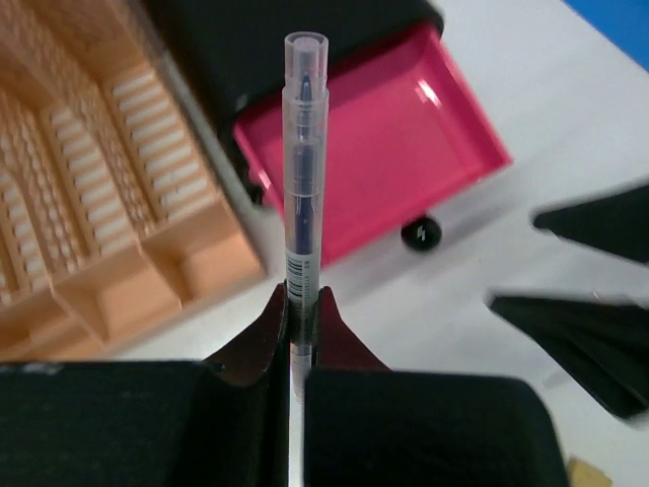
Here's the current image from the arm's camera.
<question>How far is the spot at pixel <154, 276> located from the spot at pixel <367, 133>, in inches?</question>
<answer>9.9</answer>
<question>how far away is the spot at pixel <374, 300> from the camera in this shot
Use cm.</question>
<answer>41.0</answer>
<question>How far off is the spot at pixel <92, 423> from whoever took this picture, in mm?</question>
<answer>31</answer>
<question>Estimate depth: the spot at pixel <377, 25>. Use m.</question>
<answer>0.283</answer>
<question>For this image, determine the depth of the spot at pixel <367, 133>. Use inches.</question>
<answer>12.7</answer>
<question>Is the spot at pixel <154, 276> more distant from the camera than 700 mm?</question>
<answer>no</answer>
